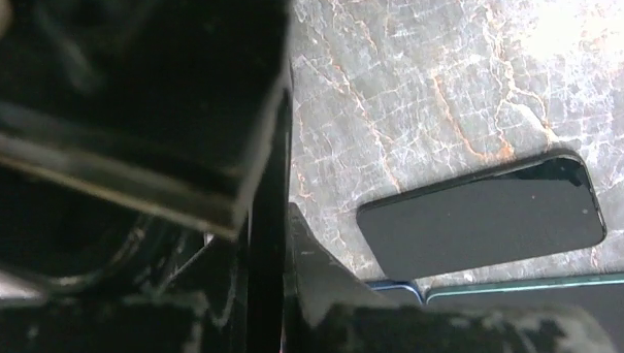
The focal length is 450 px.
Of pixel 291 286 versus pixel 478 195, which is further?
pixel 478 195

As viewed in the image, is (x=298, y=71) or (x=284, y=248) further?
(x=298, y=71)

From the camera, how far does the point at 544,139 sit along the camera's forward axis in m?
0.28

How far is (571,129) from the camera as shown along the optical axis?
0.27m

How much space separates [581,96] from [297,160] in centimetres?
17.7

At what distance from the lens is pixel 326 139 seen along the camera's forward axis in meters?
0.31

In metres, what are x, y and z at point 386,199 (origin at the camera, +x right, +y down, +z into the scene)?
(0.052, 0.016, 0.321)

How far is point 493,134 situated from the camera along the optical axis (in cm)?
28.3

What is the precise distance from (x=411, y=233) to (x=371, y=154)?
0.217 ft

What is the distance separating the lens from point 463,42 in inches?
10.14

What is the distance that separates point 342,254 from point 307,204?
0.171ft

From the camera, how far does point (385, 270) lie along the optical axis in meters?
0.35

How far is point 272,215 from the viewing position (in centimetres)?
10.5

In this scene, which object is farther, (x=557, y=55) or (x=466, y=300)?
(x=466, y=300)

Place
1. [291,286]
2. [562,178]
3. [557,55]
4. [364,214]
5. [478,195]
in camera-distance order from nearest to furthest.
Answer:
[291,286] → [557,55] → [562,178] → [478,195] → [364,214]

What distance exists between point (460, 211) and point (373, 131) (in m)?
0.08

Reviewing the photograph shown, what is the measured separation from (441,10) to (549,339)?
0.807 ft

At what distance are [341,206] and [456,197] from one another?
0.264 feet

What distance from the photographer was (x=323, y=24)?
267mm

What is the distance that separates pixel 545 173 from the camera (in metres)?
0.28

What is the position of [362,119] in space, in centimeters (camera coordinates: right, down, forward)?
(3.3, -3.8, 29.5)

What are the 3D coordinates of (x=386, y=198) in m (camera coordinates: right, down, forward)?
(0.052, 0.015, 0.322)

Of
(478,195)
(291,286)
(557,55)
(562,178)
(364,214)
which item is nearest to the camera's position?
(291,286)
